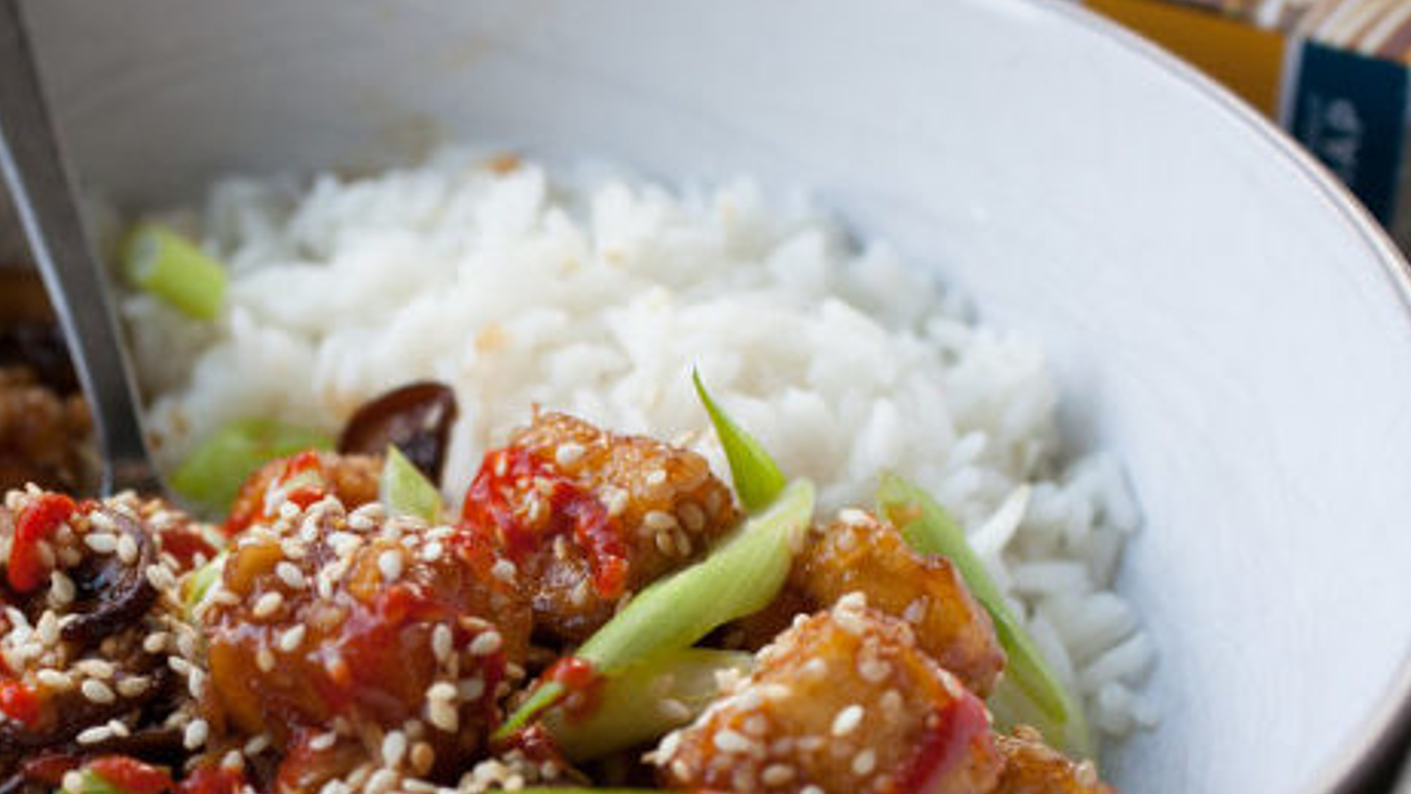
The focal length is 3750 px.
The steamed white rice seen at 633,352 is at a depth of 383 millimeters.
In camera coordinates, the surface at 1186,551 has a depth of 354 millimeters.
Looking through the camera, the surface at 789,25 is about 396 millimeters away.
